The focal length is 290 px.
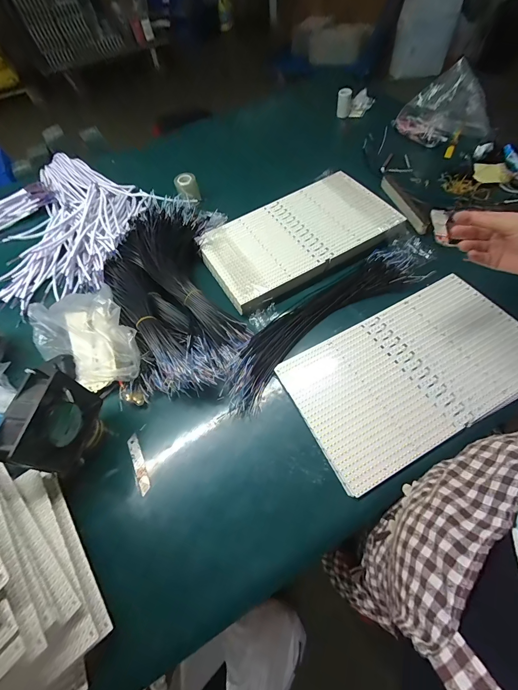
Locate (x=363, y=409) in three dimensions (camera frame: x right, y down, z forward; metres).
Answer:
(0.166, 0.103, 0.469)

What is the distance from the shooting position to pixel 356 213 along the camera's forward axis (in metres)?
0.645

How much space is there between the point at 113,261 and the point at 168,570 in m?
0.550

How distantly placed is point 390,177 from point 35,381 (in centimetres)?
84.5

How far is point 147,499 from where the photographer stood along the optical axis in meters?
0.439

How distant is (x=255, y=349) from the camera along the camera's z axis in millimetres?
523

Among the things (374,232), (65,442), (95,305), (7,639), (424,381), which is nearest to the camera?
(7,639)

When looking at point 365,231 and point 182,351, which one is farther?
point 365,231

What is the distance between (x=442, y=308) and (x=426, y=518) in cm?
40.5

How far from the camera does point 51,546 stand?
362 mm

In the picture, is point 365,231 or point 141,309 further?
point 365,231

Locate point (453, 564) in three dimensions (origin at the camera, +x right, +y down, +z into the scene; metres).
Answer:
(0.142, 0.161, 0.215)

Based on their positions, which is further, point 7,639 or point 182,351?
point 182,351

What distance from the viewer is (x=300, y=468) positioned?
17.41 inches

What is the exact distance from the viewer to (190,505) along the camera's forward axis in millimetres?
427

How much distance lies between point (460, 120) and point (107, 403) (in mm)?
1022

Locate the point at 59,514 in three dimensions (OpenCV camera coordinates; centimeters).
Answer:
(-27.3, 23.1, 40.1)

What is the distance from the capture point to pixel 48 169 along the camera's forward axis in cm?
85.3

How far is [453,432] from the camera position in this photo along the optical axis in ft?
1.426

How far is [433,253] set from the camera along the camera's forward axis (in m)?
0.618

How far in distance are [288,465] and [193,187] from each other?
2.291ft

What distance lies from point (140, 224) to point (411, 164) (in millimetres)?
676

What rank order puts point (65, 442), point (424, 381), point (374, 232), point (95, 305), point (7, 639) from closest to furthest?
point (7, 639) → point (65, 442) → point (424, 381) → point (95, 305) → point (374, 232)
